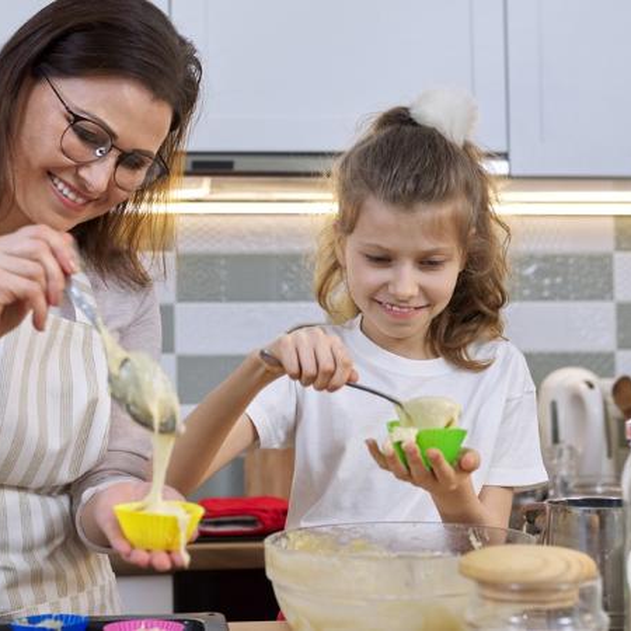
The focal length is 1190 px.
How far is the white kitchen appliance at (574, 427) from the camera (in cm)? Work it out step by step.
Edges: (577, 367), (582, 477)
Real span ≈ 23.2 cm
Span in pixels = √((582 − 577)² + (477 − 367)²) = 110 px
Distance = focal length × real span ÷ span in pixels = 1190 × 23.2 ÷ 110 = 251.0 cm
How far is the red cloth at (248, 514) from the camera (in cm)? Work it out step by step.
Edges: (202, 516), (286, 516)
Real span ≈ 14.9 cm
Span in pixels = 286 − 202 = 84 px
Distance = focal length × real span ÷ span in pixels = 1190 × 14.9 ÷ 84 = 211.1 cm
